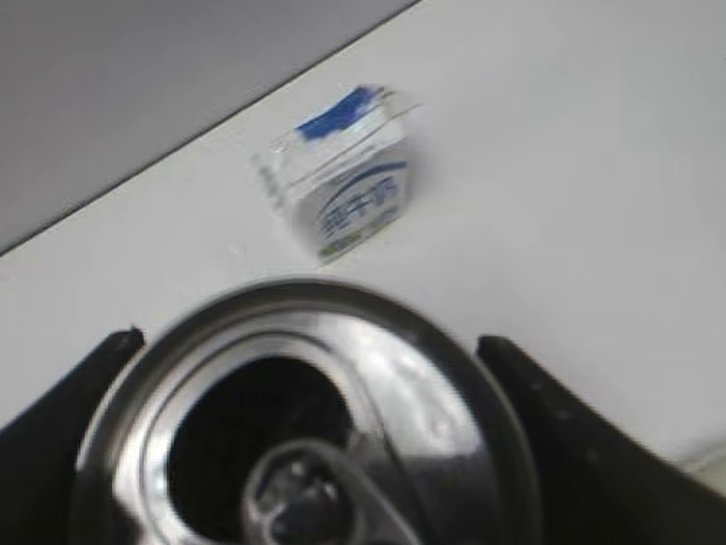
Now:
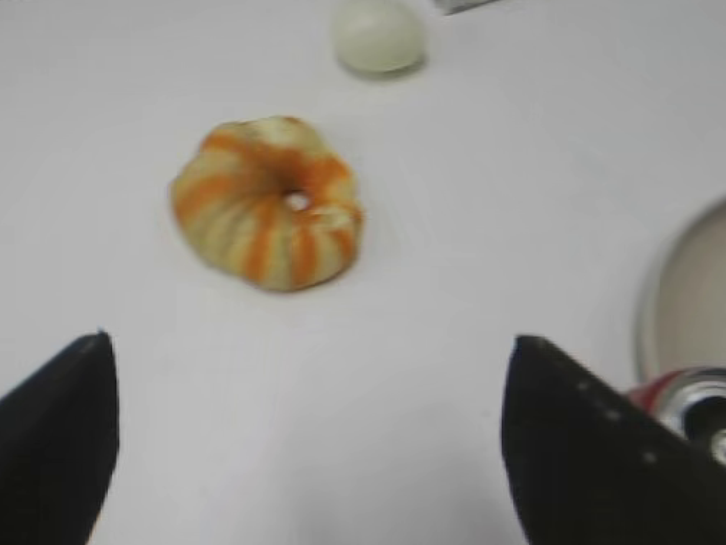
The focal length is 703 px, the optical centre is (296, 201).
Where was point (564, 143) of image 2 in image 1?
hidden
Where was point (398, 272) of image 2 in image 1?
out of view
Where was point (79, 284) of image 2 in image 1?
out of view
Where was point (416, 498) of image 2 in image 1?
out of view
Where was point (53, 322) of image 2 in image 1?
out of view
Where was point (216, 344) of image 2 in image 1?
out of view
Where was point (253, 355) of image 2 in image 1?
out of view
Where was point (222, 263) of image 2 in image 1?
out of view
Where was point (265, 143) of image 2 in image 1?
out of view
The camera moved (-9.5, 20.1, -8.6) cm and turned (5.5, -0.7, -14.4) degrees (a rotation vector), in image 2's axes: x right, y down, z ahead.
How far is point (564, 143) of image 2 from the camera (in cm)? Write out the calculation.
In image 1: hidden, so can't triangulate
Depth: about 42.4 cm
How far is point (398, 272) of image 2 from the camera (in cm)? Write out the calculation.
In image 1: out of view, so can't triangulate
Depth: about 38.7 cm
